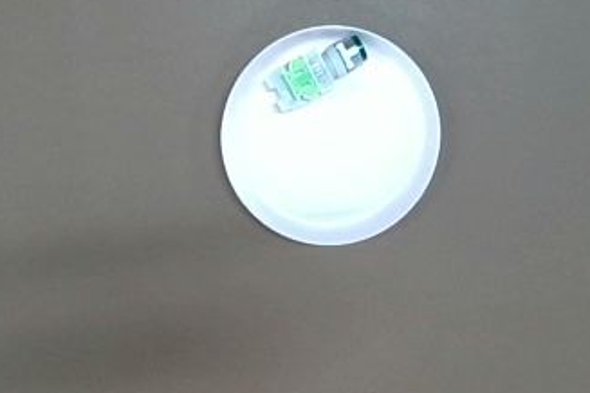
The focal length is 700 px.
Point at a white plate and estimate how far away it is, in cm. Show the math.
Location: (352, 173)
Endpoints: (221, 136), (441, 136)
Span in pixels = 441 - 221 = 220 px
Physical span ≈ 18.6 cm
Distance from the camera = focal length × physical span / span in pixels = 700 × 18.6 / 220 = 59.2 cm
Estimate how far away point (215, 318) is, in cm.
63.3
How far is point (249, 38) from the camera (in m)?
0.593
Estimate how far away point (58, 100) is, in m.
0.605
